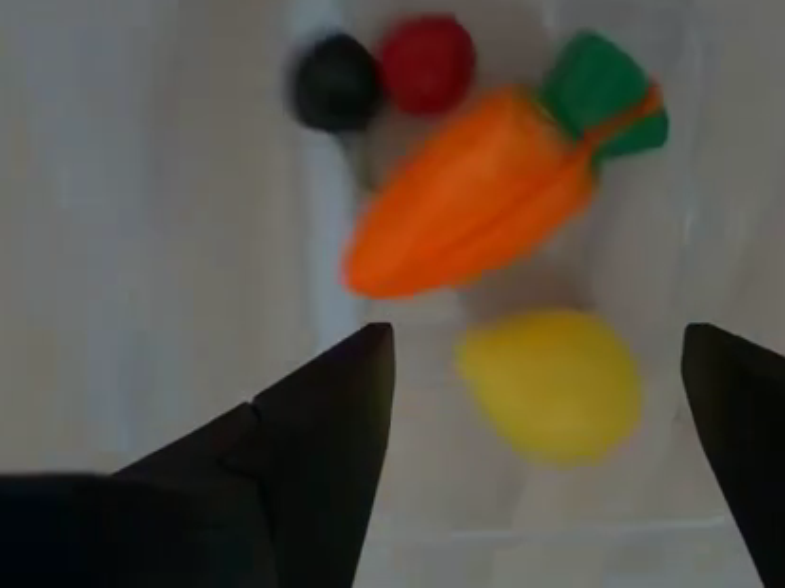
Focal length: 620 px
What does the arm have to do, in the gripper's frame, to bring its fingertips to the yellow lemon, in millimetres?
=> right 6 mm; down 27 mm; forward 44 mm
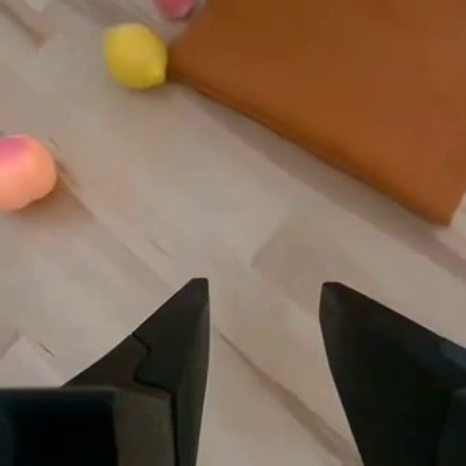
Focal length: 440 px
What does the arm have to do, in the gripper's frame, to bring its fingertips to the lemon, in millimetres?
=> left 68 mm; up 61 mm; forward 232 mm
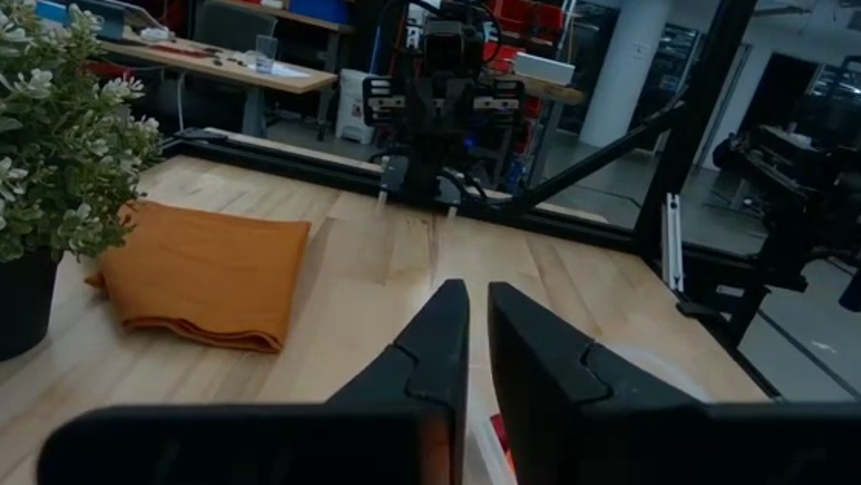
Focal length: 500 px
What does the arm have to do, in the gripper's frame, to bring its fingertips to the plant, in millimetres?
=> left 206 mm; up 8 mm; forward 150 mm
